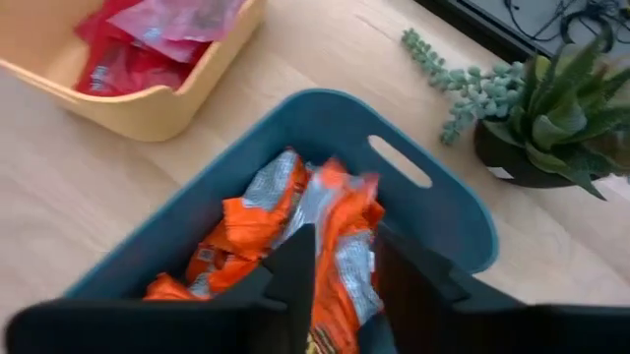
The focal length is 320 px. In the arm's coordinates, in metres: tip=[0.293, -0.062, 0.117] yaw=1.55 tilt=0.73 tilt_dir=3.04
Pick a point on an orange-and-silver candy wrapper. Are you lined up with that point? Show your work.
Orange-and-silver candy wrapper: pixel (340, 270)
Spot straight below the gripper: (323, 261)
Offset right in the picture ~ 0.009 m
Offset up in the picture ~ -0.005 m
Picture right, in the arm's axes = (cos(yaw), sin(yaw)) = (cos(1.55), sin(1.55)) = (0.021, 1.000)
Picture up, in the arm's axes = (-sin(yaw), cos(yaw)) = (-1.000, 0.021)
Move = offset right * picture right + offset up * picture up = 0.009 * (0.021, 1.000) + (-0.005) * (-1.000, 0.021) = (0.005, 0.009) m
Target = tip + move = (0.293, -0.062) + (0.005, 0.009) = (0.298, -0.053) m
Distance to move = sqrt(0.005**2 + 0.009**2) = 0.010 m
Lined up (within 0.02 m)? 0.010 < 0.02, so yes
